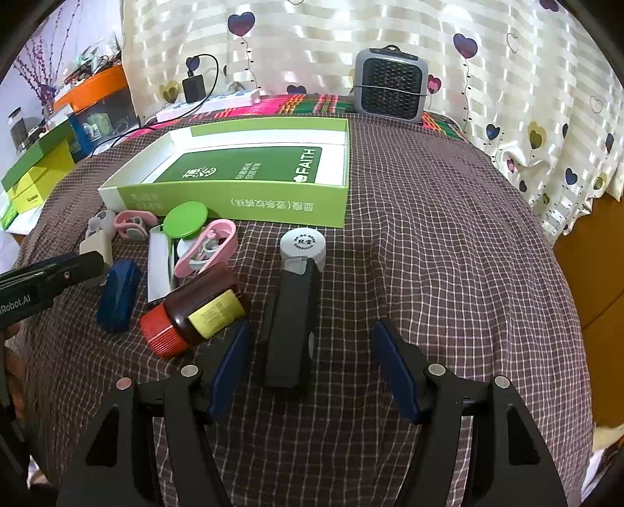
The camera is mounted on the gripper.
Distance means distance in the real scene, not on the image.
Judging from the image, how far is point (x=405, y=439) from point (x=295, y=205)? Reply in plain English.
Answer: That's roughly 0.151 m.
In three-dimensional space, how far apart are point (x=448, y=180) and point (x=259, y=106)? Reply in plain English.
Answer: About 0.380 m, straight-line.
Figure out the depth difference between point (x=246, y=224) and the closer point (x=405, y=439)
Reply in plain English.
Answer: 0.089 m behind.
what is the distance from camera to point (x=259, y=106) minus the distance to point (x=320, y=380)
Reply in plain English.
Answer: Point (x=259, y=106) sits 0.294 m further back.
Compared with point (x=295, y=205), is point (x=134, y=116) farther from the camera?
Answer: Yes.
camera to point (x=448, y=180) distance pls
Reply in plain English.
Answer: The depth is 0.225 m.
